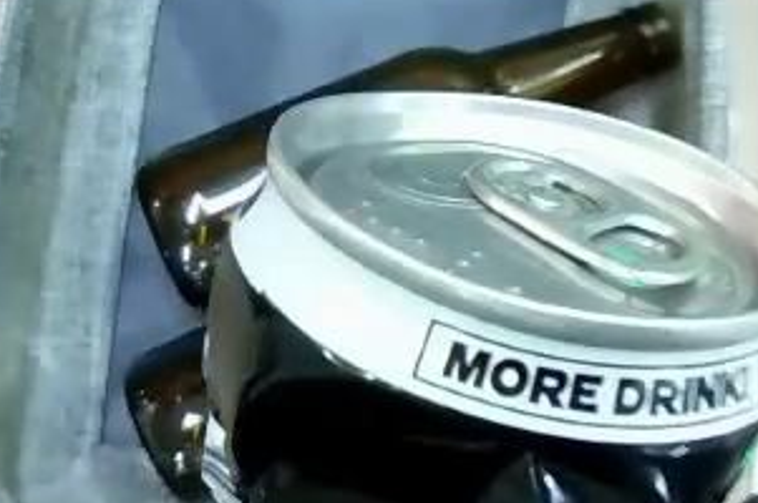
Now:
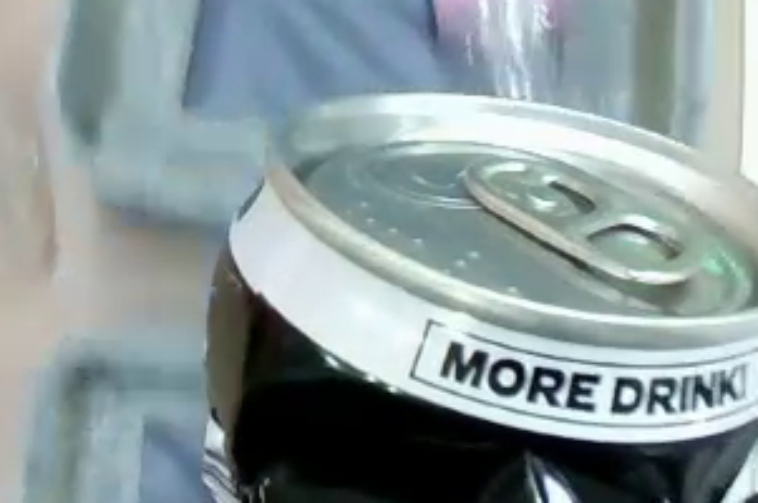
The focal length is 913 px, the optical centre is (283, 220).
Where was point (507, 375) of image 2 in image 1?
moved
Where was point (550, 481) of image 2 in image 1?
moved
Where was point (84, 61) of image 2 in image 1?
out of view
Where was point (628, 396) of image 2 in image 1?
moved
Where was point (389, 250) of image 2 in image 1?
moved
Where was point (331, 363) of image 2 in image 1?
moved
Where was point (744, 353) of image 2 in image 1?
on the gripper
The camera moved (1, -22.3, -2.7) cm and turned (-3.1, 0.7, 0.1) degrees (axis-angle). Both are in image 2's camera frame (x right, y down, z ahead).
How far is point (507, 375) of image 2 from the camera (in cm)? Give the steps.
Match in image 1: it moved, so can't triangulate
Estimated depth ≈ 9.3 cm
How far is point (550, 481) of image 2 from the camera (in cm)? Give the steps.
Match in image 1: it moved, so can't triangulate
Estimated depth ≈ 9.4 cm
